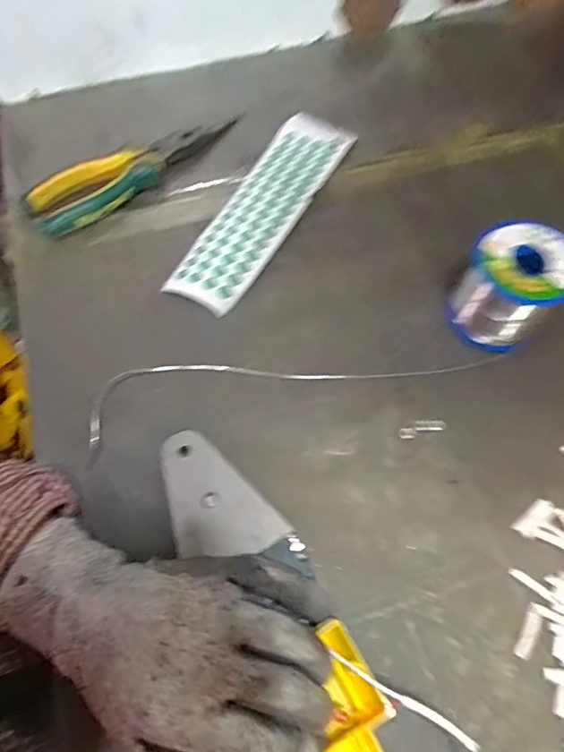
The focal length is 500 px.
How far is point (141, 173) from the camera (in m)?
0.409
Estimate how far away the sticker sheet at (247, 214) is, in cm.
41.2
